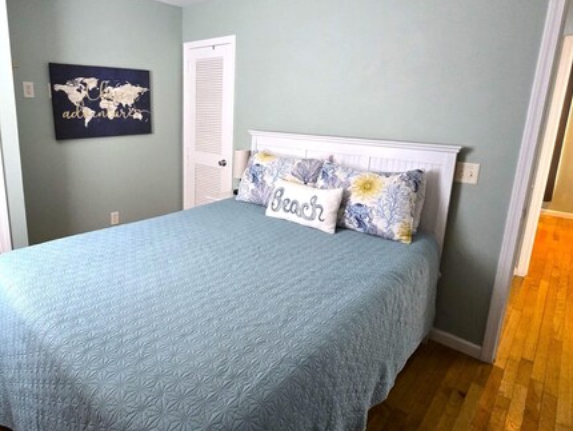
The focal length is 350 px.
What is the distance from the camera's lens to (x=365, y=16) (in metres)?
2.33

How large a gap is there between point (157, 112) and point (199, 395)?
2.98 m

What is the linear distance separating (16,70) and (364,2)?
2.47 meters

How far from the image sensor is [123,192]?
3.18 meters

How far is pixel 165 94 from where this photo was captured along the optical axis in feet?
10.8

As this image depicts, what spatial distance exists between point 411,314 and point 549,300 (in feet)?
6.35

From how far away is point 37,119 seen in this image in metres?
2.40

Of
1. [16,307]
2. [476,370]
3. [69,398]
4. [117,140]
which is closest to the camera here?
[69,398]

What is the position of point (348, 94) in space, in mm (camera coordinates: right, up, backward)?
(413, 861, -2514)

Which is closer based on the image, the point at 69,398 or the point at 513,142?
the point at 69,398

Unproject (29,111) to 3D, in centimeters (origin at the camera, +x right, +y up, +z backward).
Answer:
(-194, 78, -235)

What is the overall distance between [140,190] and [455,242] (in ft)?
8.79

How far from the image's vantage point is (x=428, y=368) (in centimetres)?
228

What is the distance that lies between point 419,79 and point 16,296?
7.79ft

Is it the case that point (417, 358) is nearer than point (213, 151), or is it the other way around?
point (417, 358)

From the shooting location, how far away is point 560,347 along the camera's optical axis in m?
2.56

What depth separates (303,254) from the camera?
5.94ft

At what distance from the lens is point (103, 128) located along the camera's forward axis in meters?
2.83

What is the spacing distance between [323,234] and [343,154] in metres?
0.72

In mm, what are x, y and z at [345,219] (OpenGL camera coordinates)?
(331, -13, -2197)

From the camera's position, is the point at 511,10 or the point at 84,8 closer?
the point at 511,10

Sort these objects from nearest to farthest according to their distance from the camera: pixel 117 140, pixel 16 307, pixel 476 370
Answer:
pixel 16 307 → pixel 476 370 → pixel 117 140

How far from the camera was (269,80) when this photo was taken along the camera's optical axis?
284 centimetres
